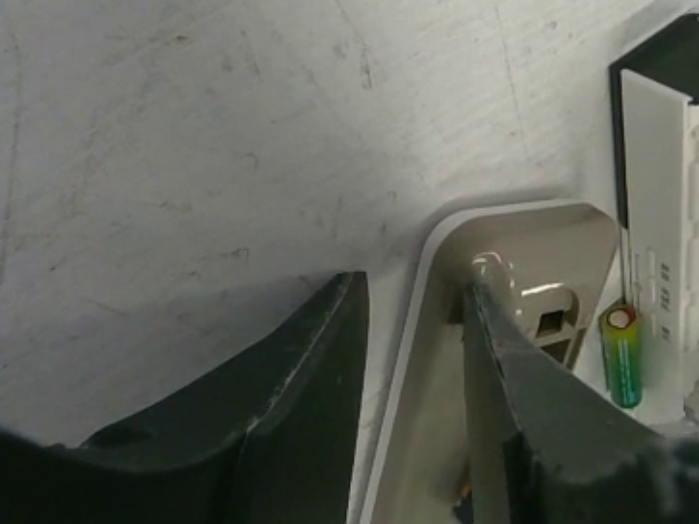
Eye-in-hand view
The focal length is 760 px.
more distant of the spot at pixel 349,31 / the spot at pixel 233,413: the spot at pixel 349,31
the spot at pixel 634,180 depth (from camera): 7 in
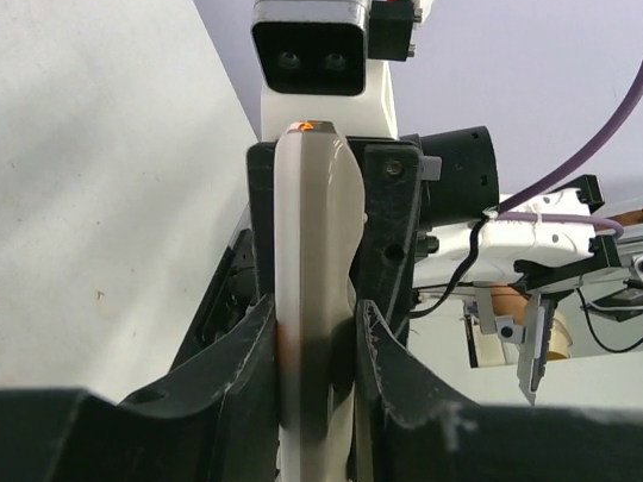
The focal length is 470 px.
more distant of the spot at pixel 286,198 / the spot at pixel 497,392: the spot at pixel 497,392
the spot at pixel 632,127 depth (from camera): 28 in
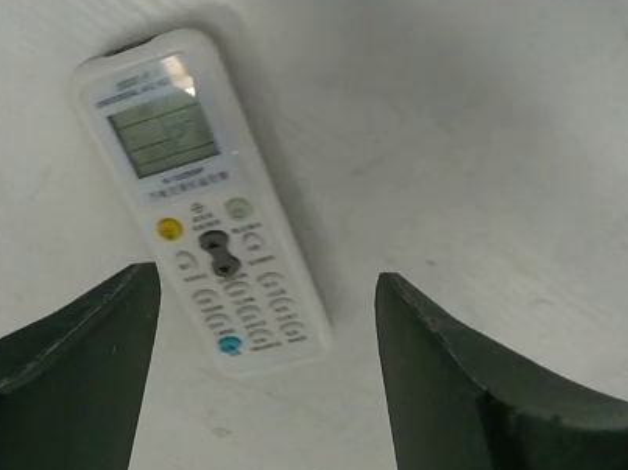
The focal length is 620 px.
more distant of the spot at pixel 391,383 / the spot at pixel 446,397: the spot at pixel 391,383
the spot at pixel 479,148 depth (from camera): 8 in
